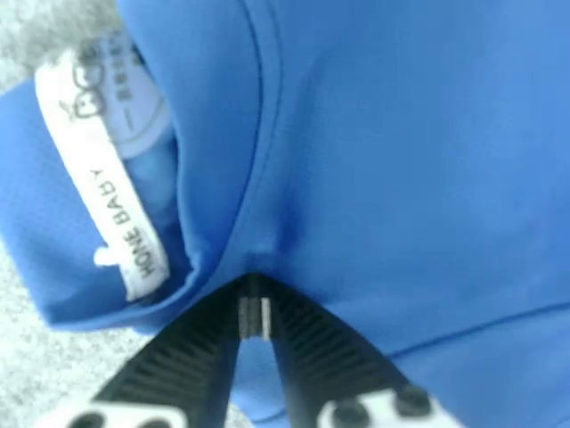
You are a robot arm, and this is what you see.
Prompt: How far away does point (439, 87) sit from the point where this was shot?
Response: approximately 11.5 cm

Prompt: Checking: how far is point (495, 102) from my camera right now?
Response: approximately 11.8 cm

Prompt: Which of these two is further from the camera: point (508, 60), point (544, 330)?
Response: point (544, 330)

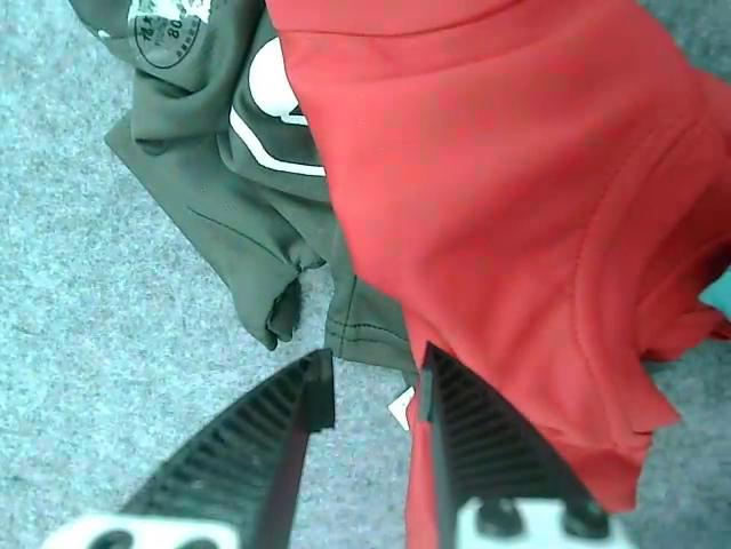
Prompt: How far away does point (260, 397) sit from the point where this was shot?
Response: approximately 10.9 cm

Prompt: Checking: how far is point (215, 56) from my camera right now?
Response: approximately 17.3 cm

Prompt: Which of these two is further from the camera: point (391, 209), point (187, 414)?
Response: point (187, 414)

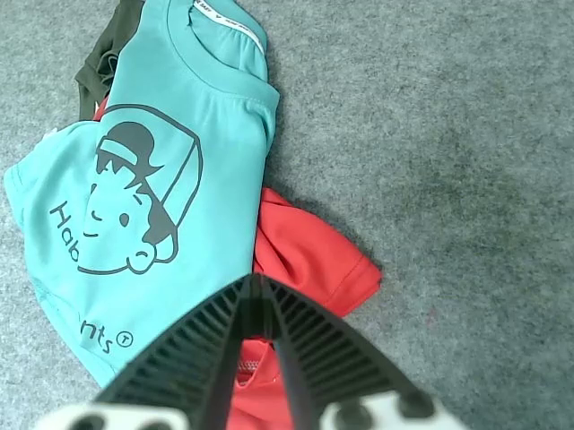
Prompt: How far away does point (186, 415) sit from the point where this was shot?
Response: approximately 7.8 cm

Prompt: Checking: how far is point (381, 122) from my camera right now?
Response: approximately 30.6 cm

